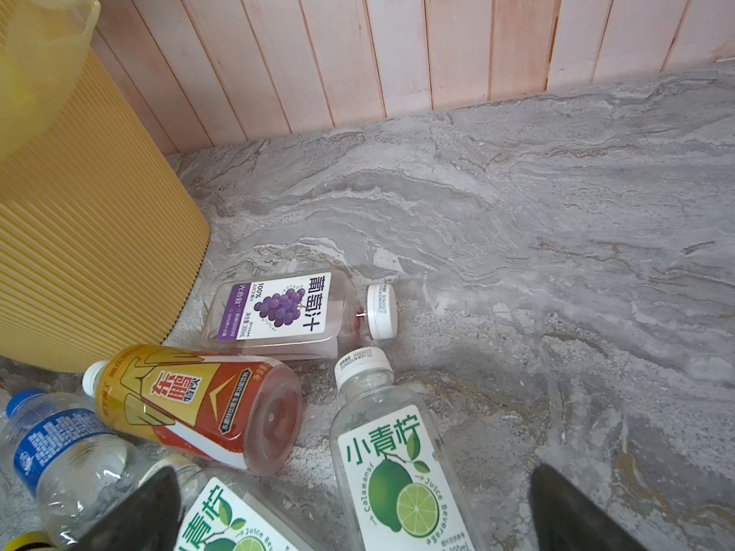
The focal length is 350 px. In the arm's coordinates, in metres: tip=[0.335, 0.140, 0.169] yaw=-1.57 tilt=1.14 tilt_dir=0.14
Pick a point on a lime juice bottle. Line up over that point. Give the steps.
Lime juice bottle: pixel (397, 494)
Where the gripper would land: (411, 526)
Offset right in the picture ≈ -0.006 m
Offset up in the picture ≈ 0.014 m
Picture right, in the arm's axes = (cos(yaw), sin(yaw)) = (cos(-1.57), sin(-1.57)) = (0.001, -1.000)
Picture up, in the arm's axes = (-sin(yaw), cos(yaw)) = (1.000, 0.001)
Move = offset right × picture right + offset up × picture up = -0.006 × (0.001, -1.000) + 0.014 × (1.000, 0.001) = (0.014, 0.006) m
Target = tip + move = (0.335, 0.140) + (0.014, 0.006) = (0.349, 0.146) m
Length of the move = √(0.014² + 0.006²) = 0.015 m
Lined up to begin with (within 0.02 m)? 0.015 < 0.02, so yes
